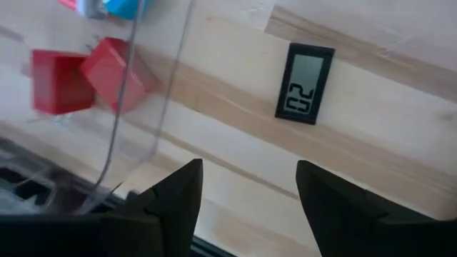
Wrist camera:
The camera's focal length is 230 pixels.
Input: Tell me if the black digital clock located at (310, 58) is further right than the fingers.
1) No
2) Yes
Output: 2
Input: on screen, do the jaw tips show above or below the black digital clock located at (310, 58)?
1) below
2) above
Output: 1
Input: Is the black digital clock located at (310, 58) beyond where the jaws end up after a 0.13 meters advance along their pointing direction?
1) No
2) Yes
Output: 1
